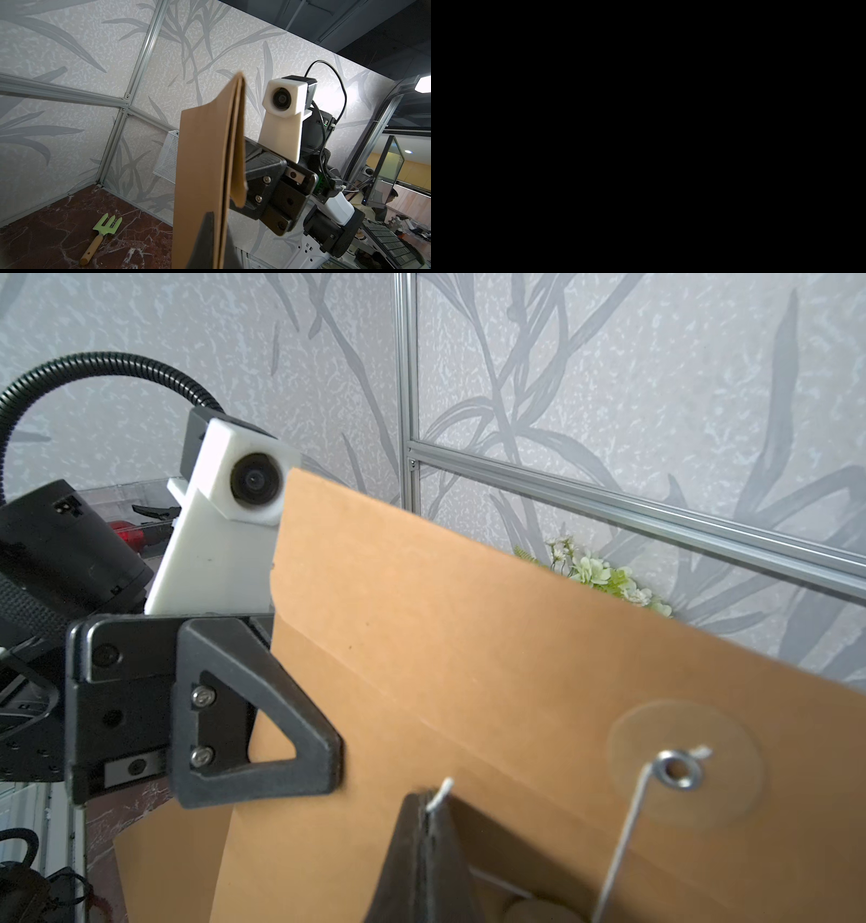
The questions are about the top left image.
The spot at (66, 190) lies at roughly 24.0 inches from the camera.
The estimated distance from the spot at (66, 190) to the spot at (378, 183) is 45.2 inches.
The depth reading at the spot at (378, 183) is 19.6 inches.
